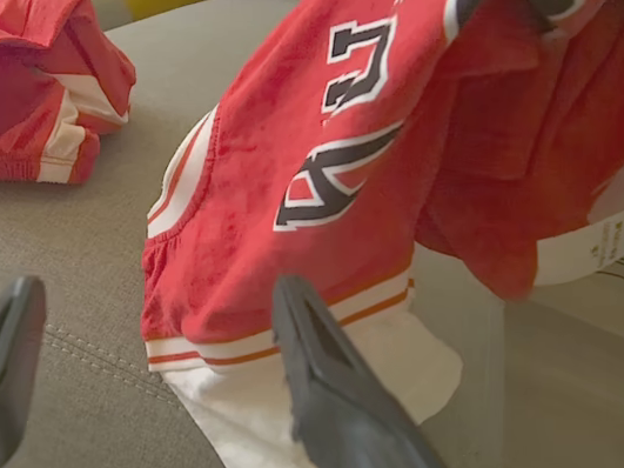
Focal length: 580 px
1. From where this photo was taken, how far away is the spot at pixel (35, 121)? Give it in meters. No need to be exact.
0.35 m
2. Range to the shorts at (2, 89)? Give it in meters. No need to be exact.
0.34 m
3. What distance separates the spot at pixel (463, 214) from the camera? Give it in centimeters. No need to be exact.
23 cm
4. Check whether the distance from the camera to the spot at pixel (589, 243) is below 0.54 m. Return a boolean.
true
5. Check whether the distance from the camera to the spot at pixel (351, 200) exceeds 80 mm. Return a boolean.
true
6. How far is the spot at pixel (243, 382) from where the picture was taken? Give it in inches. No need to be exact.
10 in
